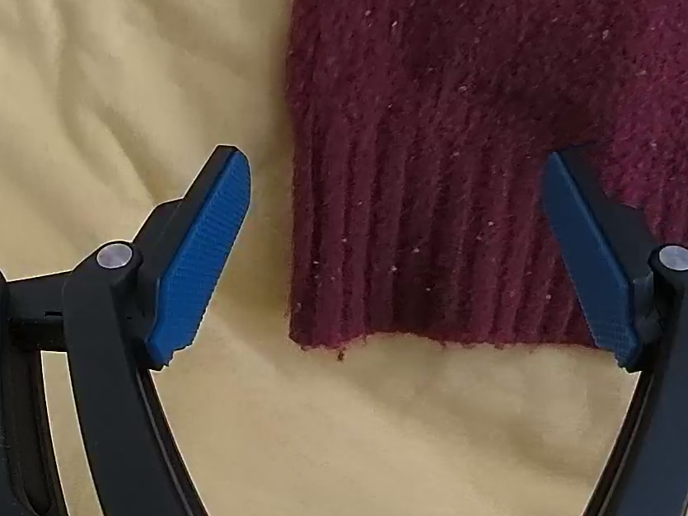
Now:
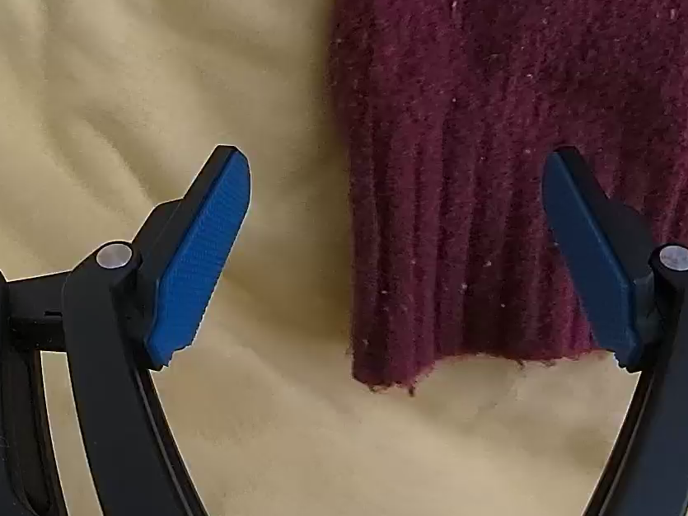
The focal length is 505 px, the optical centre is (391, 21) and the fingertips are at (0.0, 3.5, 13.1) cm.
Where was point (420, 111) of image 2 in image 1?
[355, 112]
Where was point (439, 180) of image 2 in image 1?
[372, 173]
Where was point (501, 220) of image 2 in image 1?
[428, 211]
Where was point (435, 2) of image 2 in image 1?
[376, 21]
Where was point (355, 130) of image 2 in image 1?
[299, 126]
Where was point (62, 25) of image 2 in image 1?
[76, 33]
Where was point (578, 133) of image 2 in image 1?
[506, 140]
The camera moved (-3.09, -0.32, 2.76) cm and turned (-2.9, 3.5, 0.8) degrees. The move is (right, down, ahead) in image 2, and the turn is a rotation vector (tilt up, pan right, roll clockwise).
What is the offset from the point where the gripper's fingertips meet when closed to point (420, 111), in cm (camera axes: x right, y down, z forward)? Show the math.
In image 1: (355, 112)
Lens distortion: small
Corrected for the turn = (355, 112) rotated by (2.9, -3.5, -0.8) degrees = (325, 87)
Disparity in x = 325 - 420 = -95 px
Pixels from centre = 325 - 391 = -66 px
Depth = (focal length * move right - pixels from centre * move ahead) / disparity = (505 * (-3.09) - (-66) * 2.76) / (-95) = (-1560.45 - (-182.16)) / (-95) = -1378.29 / (-95) = 14.5 cm
Right of the camera = (x - centre x) * depth / focal length = (420 - 391) * 14.5 / 505 = 0.8 cm
Down from the camera = (y - centre y) * depth / focal length = (111 - 21) * 14.5 / 505 = 2.6 cm
From the fingertips = (right, down, depth) - fingertips = (0.8, 2.6, 14.5) - (0.0, 3.5, 13.1) = (0.8, -0.9, 1.4) cm
Between the fingers? no
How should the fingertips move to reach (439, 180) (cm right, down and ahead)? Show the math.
In image 1: (372, 173)
Lens distortion: small
Corrected for the turn = (372, 173) rotated by (2.9, -3.5, -0.8) degrees = (343, 147)
Disparity in x = 343 - 439 = -96 px
Pixels from centre = 343 - 391 = -48 px
Depth = (focal length * move right - pixels from centre * move ahead) / disparity = (505 * (-3.09) - (-48) * 2.76) / (-96) = (-1560.45 - (-132.48)) / (-96) = -1427.97 / (-96) = 14.9 cm
Right of the camera: about 1.5 cm
Down from the camera: about 4.9 cm
From the fingertips = (right, down, depth) - fingertips = (1.5, 4.9, 14.9) - (0.0, 3.5, 13.1) = (1.5, 1.4, 1.8) cm
Between the fingers? no
